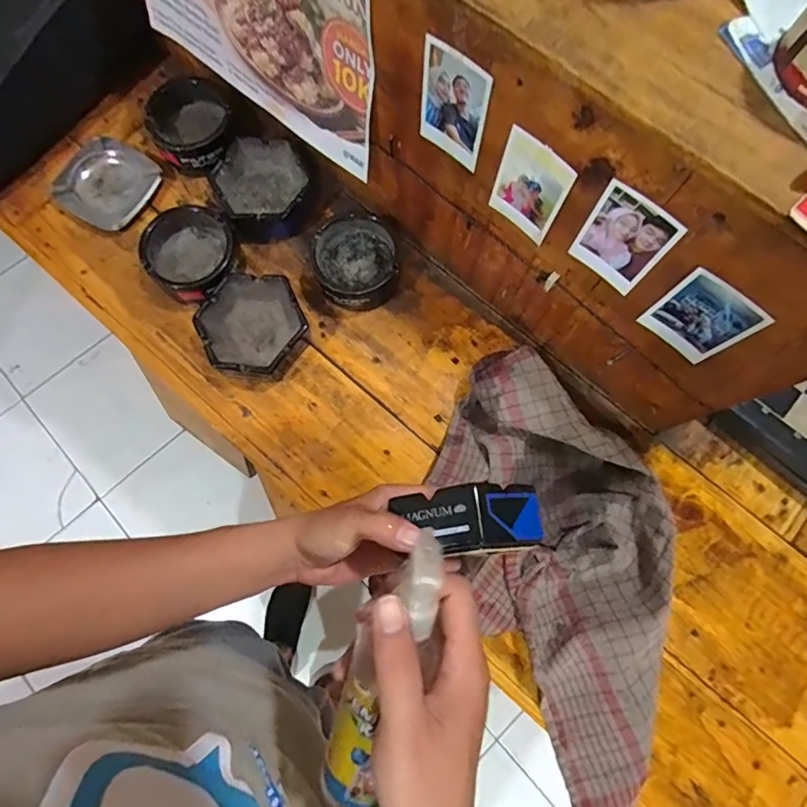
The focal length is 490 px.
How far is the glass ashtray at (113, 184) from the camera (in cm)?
60.0
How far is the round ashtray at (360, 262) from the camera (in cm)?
56.9
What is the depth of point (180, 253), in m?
0.544
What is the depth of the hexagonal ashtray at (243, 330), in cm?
55.0
